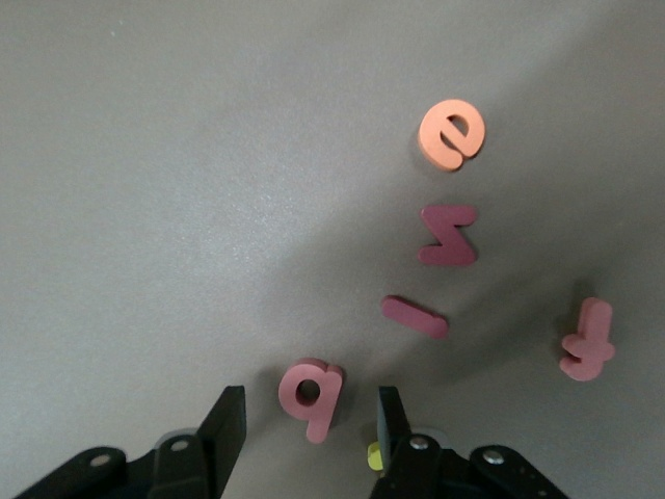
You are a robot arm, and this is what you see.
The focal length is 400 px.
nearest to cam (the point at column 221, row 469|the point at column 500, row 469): The point at column 500, row 469.
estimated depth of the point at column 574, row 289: 167mm.
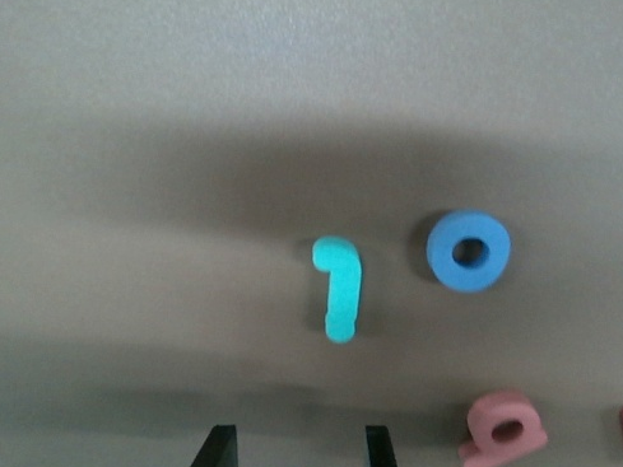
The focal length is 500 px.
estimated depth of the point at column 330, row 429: 176mm.
